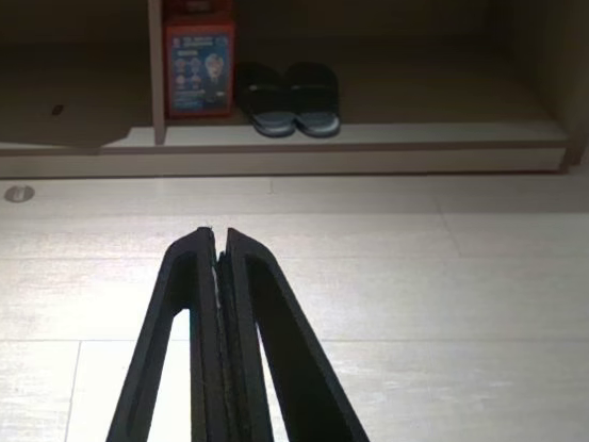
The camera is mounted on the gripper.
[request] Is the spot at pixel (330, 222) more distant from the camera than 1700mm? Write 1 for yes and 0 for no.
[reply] 0
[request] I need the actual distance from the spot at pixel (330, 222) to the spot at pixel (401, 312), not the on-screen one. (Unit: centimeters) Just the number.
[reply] 25.0
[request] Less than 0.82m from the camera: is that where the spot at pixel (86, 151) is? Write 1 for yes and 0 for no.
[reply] 0
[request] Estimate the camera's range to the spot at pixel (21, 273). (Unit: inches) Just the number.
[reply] 44.5
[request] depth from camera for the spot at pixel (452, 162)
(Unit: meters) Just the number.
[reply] 1.457
